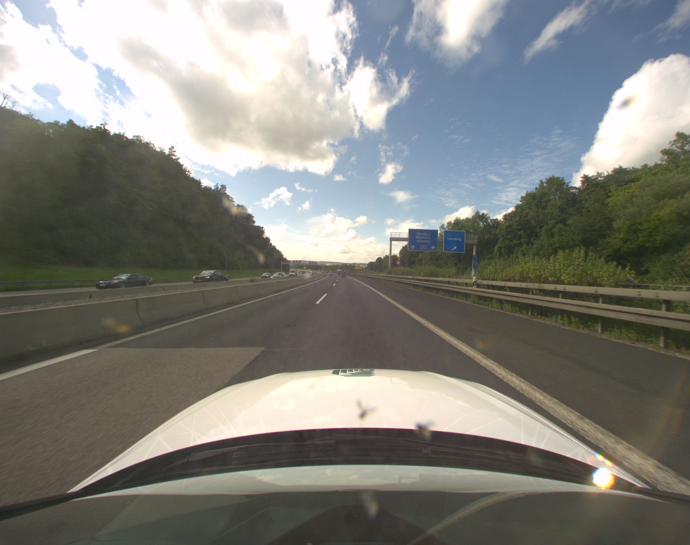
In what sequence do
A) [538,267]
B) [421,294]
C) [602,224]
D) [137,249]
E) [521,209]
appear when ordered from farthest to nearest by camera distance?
[137,249]
[521,209]
[602,224]
[421,294]
[538,267]

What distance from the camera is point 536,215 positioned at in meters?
35.5

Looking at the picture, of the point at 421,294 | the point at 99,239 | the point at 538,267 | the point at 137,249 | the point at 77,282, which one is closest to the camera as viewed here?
the point at 538,267

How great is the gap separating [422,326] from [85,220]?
63180mm

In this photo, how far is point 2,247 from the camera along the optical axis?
36.1 meters

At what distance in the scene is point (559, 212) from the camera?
33.9 meters

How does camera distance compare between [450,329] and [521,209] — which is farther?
[521,209]

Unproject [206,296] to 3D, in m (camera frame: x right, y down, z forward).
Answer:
(-6.37, 1.11, 11.51)

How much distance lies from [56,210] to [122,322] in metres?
51.9

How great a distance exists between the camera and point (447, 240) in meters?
47.6

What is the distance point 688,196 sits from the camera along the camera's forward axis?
20765 millimetres

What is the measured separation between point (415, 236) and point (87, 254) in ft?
181

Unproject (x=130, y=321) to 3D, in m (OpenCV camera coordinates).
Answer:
(-6.20, 1.41, 7.30)

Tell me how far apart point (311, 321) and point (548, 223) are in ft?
132

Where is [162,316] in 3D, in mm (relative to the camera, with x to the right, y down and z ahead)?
(-6180, 1484, 8515)

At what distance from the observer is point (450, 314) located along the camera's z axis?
30.4 ft

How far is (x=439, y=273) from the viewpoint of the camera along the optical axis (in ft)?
73.6

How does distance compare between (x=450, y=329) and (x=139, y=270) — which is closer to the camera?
(x=450, y=329)

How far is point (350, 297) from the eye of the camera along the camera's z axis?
52.8 ft

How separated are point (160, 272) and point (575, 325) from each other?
209 ft

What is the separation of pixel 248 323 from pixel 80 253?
52.5 m

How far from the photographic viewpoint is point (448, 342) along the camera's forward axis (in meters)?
5.54

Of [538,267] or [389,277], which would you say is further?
[389,277]
